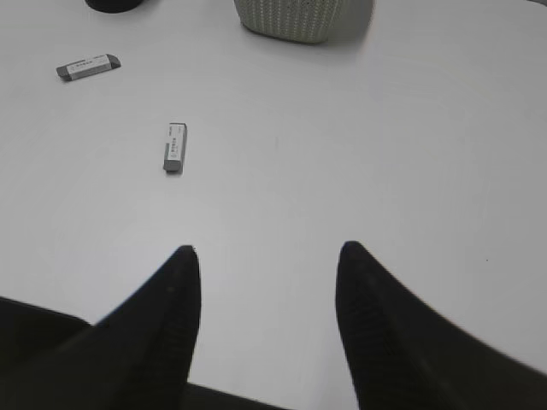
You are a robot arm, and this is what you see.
A person stands in front of the camera, facing it. Which of their hands, right or left, is farther from the eraser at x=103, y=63?
Options: right | left
Answer: left
If the photo were rotated 180 degrees, which side would the eraser end up on, right or left?
Options: left | right
Answer: right
